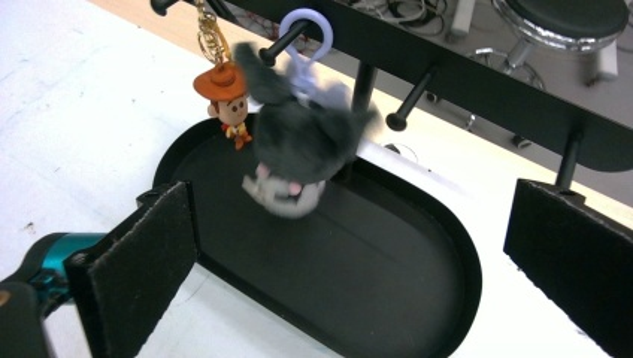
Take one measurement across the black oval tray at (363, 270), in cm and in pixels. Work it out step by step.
True size ≈ 29.7 cm
Edge pixels: (173, 144), (469, 326)
Size in the image = √((469 − 173)² + (326 − 144)²) = 347 px
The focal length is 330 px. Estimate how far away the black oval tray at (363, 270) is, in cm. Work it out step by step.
Distance = focal length × true size ÷ size in the image = 330 × 29.7 ÷ 347 = 28.2 cm
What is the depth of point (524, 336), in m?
0.270
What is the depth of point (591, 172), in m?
1.108
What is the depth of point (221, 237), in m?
0.294
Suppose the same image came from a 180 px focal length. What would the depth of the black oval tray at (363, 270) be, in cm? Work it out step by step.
Distance = focal length × true size ÷ size in the image = 180 × 29.7 ÷ 347 = 15.4 cm
